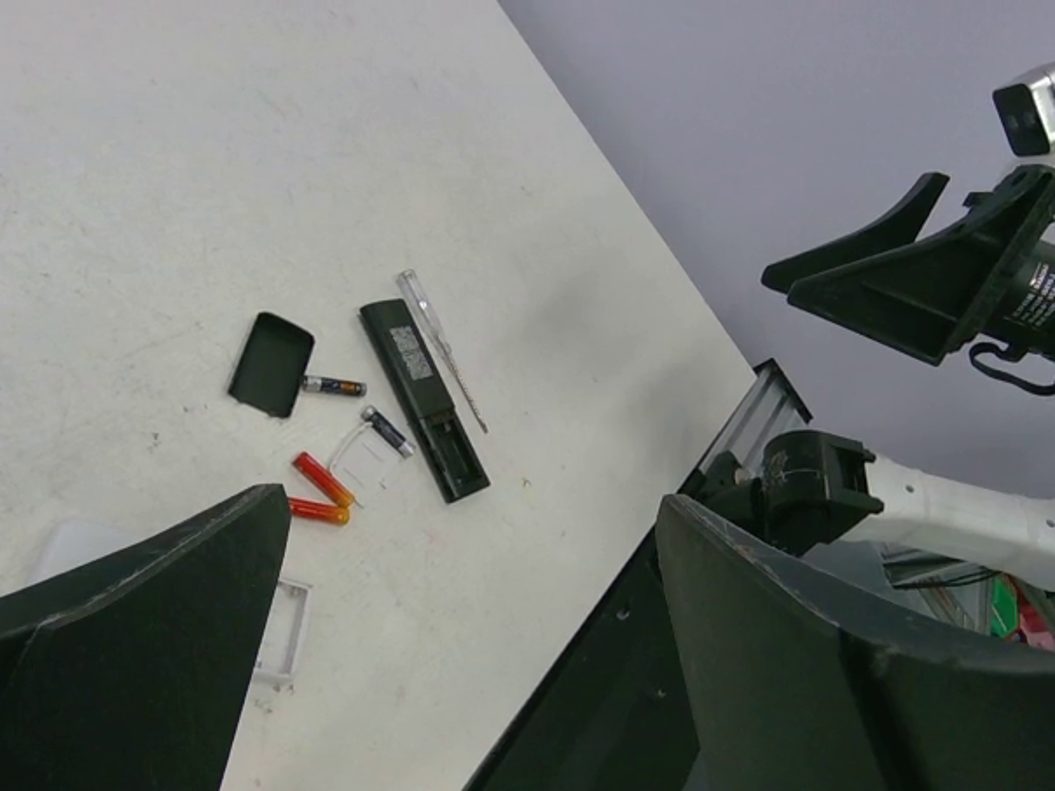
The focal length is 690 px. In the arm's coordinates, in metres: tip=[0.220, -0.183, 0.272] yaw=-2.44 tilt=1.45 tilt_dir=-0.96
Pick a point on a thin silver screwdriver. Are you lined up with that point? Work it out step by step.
Thin silver screwdriver: at (413, 288)
Going straight down, the gripper lands at: (166, 679)
Gap right in the image: about 0.104 m
Gap up in the image: about 0.296 m
Image right, in the arm's axes = (cos(yaw), sin(yaw)) = (cos(-2.44), sin(-2.44)) = (-0.764, -0.645)
Image up, in the arm's axes = (-sin(yaw), cos(yaw)) = (0.645, -0.764)
Move = gap right * image right + gap up * image up = 0.104 * (-0.764, -0.645) + 0.296 * (0.645, -0.764) = (0.111, -0.293) m
Target = tip + move = (0.220, -0.183) + (0.111, -0.293) = (0.331, -0.476) m
Length of the move = sqrt(0.111^2 + (-0.293)^2) = 0.313 m
Lined up (within 0.02 m)? 0.313 >= 0.02, so no
